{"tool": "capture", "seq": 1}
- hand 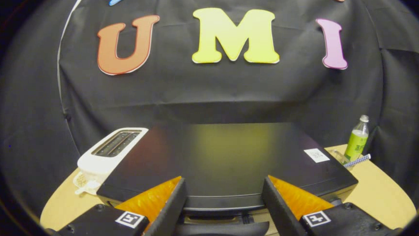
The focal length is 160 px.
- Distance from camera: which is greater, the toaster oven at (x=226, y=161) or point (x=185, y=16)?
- point (x=185, y=16)
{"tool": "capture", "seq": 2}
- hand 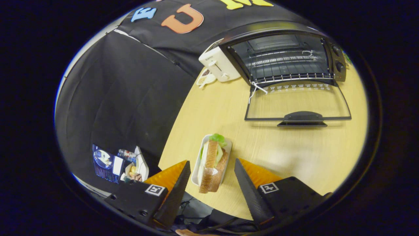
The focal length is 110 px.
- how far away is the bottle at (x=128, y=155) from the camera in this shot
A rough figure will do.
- 60 cm
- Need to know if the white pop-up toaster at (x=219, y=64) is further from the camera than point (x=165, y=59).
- no
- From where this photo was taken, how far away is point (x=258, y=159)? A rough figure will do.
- 19 cm
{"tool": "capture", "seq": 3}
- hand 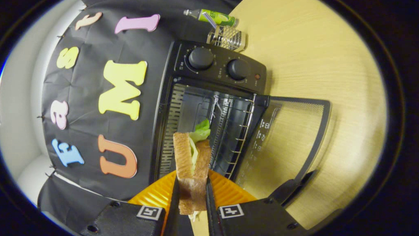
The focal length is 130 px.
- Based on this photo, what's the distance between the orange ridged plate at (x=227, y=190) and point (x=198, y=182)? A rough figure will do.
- 3 cm
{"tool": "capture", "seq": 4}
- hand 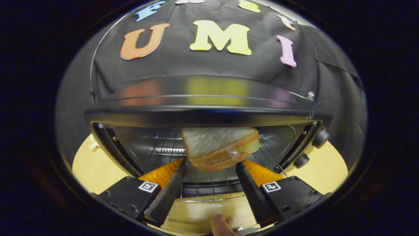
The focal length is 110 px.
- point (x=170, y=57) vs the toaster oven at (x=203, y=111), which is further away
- point (x=170, y=57)
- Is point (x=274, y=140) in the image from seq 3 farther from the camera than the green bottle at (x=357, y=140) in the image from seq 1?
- no
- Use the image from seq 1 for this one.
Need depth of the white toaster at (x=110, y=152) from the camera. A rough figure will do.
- 26 cm
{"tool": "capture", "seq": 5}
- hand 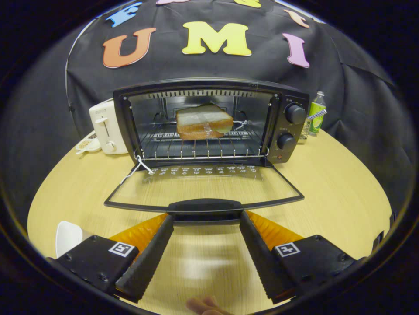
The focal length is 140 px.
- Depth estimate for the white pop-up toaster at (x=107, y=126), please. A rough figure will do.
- 25 cm
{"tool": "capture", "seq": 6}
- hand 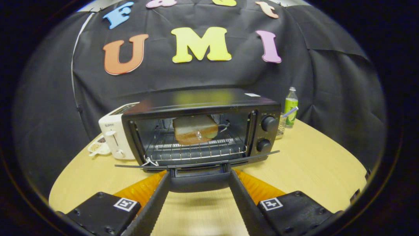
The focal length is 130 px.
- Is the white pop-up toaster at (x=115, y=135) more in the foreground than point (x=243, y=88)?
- yes
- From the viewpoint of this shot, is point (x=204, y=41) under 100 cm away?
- yes
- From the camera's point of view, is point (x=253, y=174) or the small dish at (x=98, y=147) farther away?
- the small dish at (x=98, y=147)
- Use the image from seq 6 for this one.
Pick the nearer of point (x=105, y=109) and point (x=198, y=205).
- point (x=198, y=205)
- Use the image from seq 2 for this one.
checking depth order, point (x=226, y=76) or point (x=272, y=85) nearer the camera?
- point (x=272, y=85)
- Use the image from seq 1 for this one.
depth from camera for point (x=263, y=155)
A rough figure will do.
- 20 cm
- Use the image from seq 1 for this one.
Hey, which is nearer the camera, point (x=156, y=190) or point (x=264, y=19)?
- point (x=156, y=190)
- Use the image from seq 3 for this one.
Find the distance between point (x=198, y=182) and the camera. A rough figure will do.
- 10 cm
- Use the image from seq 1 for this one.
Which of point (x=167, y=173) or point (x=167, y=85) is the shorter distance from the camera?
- point (x=167, y=173)
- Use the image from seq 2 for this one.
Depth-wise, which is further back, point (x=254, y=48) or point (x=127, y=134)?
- point (x=127, y=134)
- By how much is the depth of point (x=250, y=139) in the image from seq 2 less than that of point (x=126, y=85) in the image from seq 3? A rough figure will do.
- 36 cm
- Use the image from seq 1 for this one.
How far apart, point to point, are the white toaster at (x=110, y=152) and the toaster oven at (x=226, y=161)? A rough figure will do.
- 24 cm
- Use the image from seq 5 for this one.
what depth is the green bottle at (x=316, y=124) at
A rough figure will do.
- 38 cm
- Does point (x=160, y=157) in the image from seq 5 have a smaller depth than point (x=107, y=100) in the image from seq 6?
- yes
